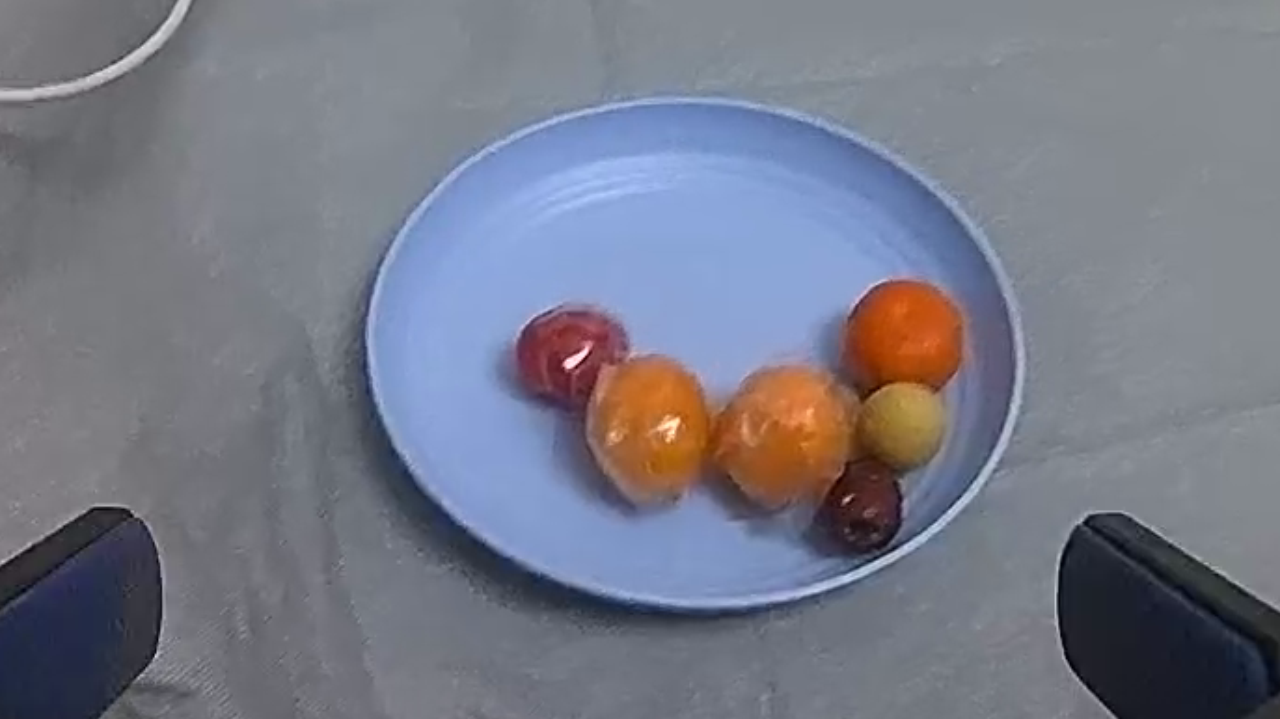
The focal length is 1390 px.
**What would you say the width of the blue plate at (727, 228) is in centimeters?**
19.9 centimetres.

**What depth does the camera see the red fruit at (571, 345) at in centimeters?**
41.0 centimetres.

